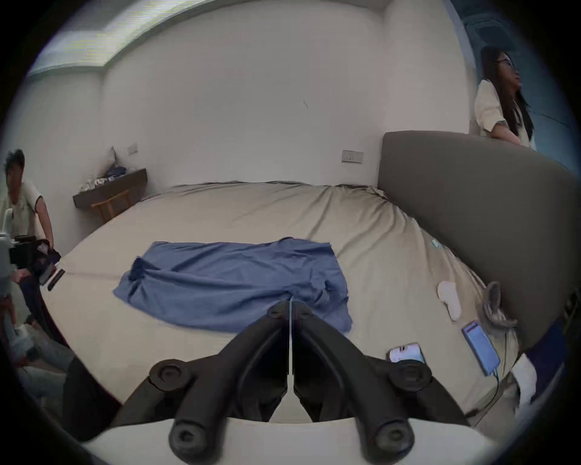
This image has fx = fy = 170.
Quick one: depth of the point at (206,97)? Tell me briefly. -> That's 101.8 centimeters.
Quick one: depth of the point at (331,159)? Tell me briefly. -> That's 127.1 centimeters.
Quick one: depth of the point at (333,208)? Tell me briefly. -> That's 89.2 centimeters.
